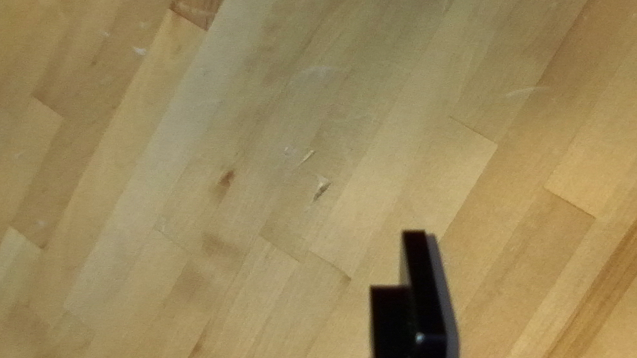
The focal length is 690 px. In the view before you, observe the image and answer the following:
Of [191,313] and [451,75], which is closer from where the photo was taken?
[451,75]

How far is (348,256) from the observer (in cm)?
34.9

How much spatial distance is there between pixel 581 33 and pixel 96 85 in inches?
10.60

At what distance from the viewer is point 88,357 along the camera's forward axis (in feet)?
1.304

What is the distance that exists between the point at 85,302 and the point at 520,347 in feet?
0.817

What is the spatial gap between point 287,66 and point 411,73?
6.8 cm

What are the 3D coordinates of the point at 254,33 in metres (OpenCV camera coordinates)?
(-0.035, -0.079, 0.373)

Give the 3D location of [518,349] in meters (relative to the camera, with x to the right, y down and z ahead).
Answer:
(0.098, 0.083, 0.319)

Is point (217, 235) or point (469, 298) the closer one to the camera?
point (469, 298)

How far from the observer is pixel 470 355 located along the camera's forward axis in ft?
1.071

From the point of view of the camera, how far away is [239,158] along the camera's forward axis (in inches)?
14.65

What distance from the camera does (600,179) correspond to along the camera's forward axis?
312 mm

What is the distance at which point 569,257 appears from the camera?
0.314 metres

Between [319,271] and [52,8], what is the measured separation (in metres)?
0.229

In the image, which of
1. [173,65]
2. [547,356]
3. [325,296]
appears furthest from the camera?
[173,65]

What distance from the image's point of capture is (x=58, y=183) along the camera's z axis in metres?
0.409

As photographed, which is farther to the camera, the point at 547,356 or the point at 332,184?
the point at 332,184

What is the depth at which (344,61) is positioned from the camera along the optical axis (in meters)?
0.355

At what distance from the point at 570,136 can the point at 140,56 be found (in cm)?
24.1

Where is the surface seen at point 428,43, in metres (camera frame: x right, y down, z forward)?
(0.056, -0.068, 0.342)

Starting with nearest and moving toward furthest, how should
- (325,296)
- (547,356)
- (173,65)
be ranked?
(547,356) → (325,296) → (173,65)

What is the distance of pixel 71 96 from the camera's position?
40.9 cm

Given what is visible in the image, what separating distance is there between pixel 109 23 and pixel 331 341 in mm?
224
